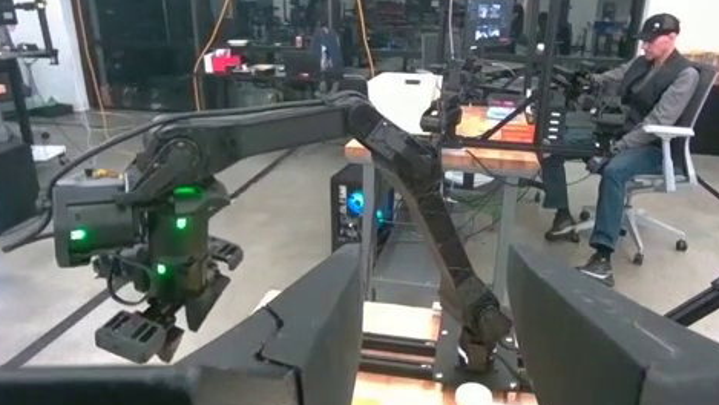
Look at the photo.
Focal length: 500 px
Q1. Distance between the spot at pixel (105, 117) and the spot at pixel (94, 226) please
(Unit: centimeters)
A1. roughly 575.7 cm

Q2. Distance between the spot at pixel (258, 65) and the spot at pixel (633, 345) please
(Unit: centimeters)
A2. roughly 535.6 cm

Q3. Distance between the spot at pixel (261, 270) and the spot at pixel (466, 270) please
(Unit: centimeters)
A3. roughly 246.5 cm

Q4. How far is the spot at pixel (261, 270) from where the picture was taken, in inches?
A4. roughly 118.6 in

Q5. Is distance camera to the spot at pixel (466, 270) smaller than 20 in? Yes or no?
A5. no

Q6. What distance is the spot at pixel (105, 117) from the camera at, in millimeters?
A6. roughly 5561 mm

